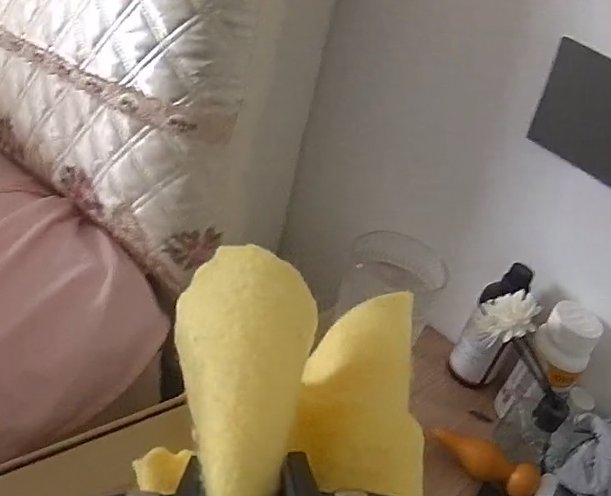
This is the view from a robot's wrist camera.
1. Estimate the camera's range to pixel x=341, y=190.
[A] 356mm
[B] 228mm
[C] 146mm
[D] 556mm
D
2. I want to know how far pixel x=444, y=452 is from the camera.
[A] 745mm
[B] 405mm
B
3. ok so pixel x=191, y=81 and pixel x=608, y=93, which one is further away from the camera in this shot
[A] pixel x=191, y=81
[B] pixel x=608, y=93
A
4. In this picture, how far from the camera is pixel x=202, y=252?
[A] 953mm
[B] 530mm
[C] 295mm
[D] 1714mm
B
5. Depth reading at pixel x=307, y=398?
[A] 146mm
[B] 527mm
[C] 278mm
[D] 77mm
A
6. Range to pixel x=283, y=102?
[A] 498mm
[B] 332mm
A
